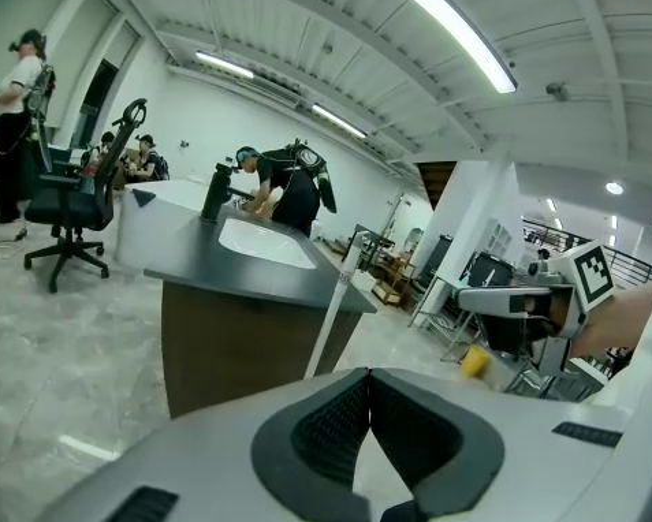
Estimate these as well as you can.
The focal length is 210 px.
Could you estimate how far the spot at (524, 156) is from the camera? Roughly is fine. around 1.7 meters
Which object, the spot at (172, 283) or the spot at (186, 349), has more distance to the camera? the spot at (186, 349)
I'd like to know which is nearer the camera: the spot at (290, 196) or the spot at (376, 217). the spot at (290, 196)
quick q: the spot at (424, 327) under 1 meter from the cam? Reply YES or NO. NO
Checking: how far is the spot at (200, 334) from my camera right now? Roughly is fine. around 0.4 meters
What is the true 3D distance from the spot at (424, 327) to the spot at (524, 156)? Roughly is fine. around 2.7 meters
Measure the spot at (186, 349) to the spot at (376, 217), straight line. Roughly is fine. around 5.5 meters
